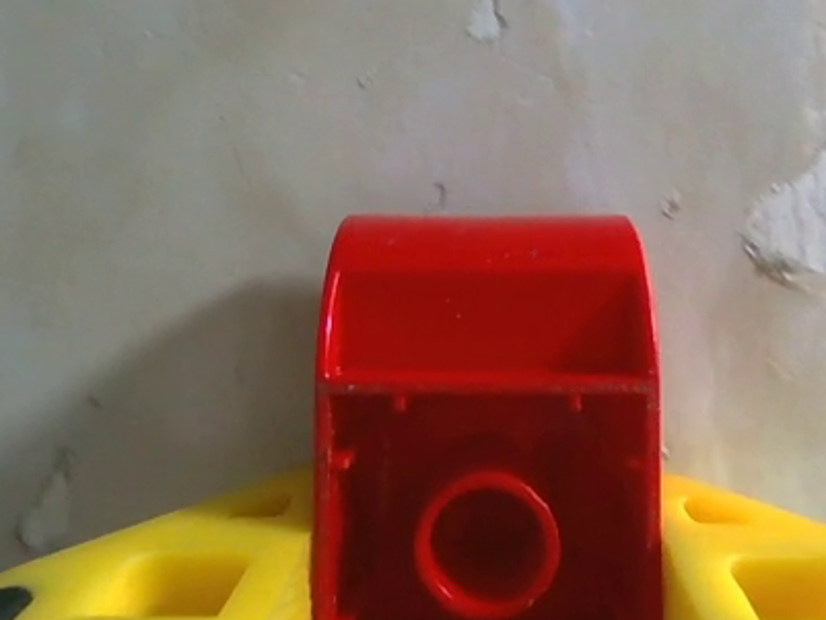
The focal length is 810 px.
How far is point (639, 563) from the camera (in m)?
0.075
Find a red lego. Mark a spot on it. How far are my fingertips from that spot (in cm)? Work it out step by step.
Where the fingertips would meet: pixel (489, 512), depth: about 9.4 cm
Red lego: pixel (489, 534), depth: about 7.6 cm
Forward = object depth - fingertip depth = 7.6 - 9.4 = -1.8 cm
Right of the fingertips: about 0.0 cm
Down from the fingertips: about -0.4 cm
Total distance = sqrt(forward^2 + right^2 + down^2) = sqrt((-1.8)^2 + 0.0^2 + (-0.4)^2) = 1.8 cm
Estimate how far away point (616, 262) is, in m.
0.079
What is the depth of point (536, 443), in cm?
7.7
